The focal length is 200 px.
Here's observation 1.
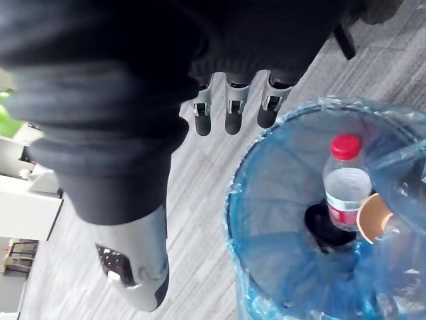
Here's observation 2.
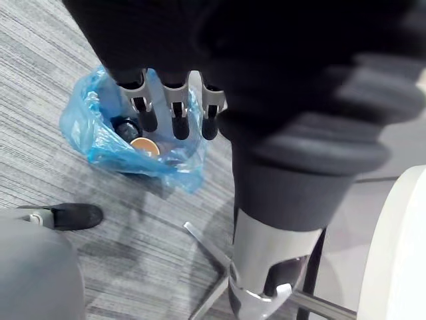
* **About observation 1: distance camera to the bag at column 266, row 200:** 30.4 cm
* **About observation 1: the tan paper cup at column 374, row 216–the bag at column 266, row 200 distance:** 12.9 cm
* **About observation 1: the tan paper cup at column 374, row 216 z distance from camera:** 24.1 cm
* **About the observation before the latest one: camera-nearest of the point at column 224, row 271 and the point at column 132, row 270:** the point at column 132, row 270
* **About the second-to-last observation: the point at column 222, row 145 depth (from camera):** 77.4 cm
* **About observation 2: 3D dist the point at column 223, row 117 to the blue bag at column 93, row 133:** 29.0 cm
